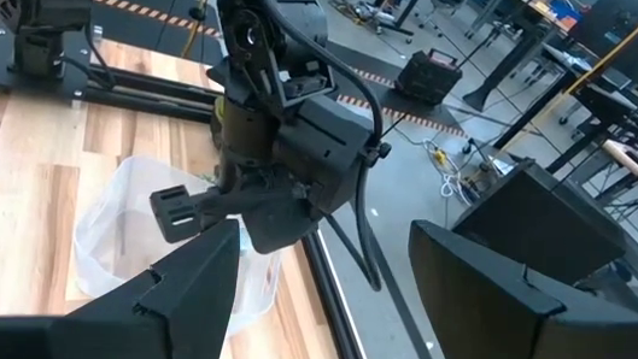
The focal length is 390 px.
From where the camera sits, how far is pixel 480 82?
184.29 inches

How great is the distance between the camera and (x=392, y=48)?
433.1cm

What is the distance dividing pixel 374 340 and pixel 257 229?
4.749ft

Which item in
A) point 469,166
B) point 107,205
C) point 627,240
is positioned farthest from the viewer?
point 469,166

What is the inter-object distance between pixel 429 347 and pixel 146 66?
5.309 ft

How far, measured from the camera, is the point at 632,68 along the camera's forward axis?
2411 mm

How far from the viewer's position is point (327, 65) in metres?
0.304

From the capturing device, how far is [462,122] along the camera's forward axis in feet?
12.374

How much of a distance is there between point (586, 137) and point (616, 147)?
1.436 ft

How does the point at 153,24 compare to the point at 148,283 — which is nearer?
the point at 148,283

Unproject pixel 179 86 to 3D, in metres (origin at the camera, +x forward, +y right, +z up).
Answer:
(0.650, -0.239, 0.159)

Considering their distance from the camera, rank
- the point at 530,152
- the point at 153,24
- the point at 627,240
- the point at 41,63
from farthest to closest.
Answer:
the point at 530,152, the point at 153,24, the point at 627,240, the point at 41,63

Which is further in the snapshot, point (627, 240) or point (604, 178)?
point (604, 178)

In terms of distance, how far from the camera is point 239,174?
1.088 feet

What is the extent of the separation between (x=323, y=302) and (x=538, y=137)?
13.956 feet

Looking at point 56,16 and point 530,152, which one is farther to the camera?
point 530,152

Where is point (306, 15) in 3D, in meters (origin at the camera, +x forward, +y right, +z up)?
(0.302, -0.010, 0.128)

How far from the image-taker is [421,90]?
3482 mm

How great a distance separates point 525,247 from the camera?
7.177 feet

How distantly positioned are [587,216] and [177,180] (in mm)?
2215

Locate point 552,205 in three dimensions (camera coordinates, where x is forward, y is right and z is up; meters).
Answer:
(2.074, 1.180, -0.129)

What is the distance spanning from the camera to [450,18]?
5205 millimetres
